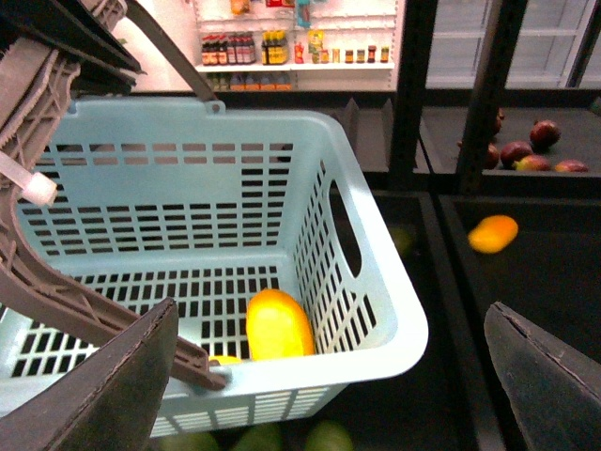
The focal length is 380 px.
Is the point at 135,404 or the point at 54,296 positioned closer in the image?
the point at 135,404

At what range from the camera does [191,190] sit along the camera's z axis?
41.7 cm

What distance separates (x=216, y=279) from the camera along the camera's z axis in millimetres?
455

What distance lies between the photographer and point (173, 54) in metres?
0.322

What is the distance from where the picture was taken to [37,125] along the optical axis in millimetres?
168

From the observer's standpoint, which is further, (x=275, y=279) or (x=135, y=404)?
(x=275, y=279)

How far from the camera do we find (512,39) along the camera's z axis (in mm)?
636

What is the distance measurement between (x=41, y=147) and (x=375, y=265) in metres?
0.199

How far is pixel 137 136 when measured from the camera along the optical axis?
1.212 feet

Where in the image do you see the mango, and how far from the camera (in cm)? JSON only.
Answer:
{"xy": [279, 323], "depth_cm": 36.5}

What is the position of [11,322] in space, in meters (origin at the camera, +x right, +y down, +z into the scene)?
(-0.302, 0.097, 0.387)

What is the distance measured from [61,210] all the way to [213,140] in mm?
190

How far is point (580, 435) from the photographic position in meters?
0.070

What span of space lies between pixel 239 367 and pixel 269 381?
1.6cm

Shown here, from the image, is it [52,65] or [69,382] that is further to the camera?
[52,65]

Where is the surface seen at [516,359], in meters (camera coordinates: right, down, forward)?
(0.051, 0.030, 0.087)

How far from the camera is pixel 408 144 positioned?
689 millimetres

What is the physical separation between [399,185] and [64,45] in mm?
611
